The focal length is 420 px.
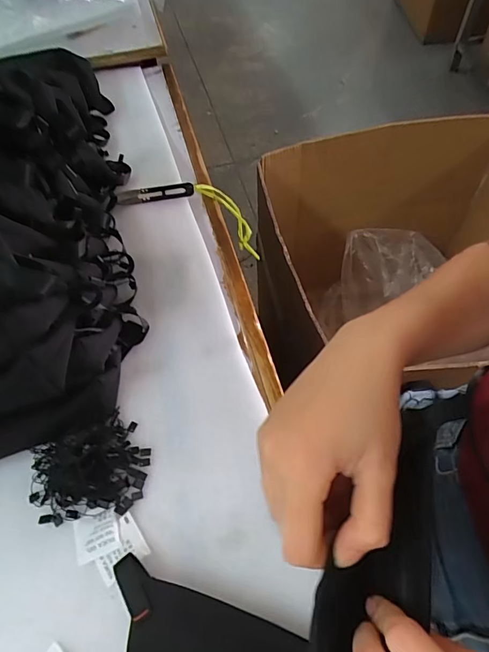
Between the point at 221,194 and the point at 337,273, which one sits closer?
the point at 221,194

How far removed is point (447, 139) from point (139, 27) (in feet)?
2.286

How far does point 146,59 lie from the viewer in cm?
71.3

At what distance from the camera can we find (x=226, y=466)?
0.396 m

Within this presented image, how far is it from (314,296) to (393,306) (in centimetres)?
96.5

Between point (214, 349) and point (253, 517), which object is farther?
point (214, 349)

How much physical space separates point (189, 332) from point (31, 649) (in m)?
0.301

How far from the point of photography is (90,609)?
0.343m

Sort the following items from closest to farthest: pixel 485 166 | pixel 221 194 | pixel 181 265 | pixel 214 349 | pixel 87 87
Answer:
pixel 214 349 < pixel 181 265 < pixel 221 194 < pixel 87 87 < pixel 485 166

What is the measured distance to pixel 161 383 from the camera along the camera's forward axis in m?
0.444

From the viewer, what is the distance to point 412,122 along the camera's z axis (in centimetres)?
92.0

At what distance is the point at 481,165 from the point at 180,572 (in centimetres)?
112.5

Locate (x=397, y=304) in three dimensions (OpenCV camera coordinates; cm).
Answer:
(10.7, -1.5, 29.5)

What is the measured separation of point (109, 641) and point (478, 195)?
4.005ft

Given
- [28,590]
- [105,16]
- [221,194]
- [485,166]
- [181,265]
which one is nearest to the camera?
[28,590]

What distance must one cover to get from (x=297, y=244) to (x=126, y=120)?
1.913ft

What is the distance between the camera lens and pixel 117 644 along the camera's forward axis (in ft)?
1.081

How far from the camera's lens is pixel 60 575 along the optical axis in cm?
35.7

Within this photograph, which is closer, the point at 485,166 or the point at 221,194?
the point at 221,194

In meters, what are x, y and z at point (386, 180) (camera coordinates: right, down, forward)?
(0.349, -0.357, 1.039)

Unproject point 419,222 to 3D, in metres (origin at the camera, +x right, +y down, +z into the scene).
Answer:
(0.478, -0.284, 1.161)

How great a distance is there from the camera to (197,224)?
0.540m

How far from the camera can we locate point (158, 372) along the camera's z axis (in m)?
0.450
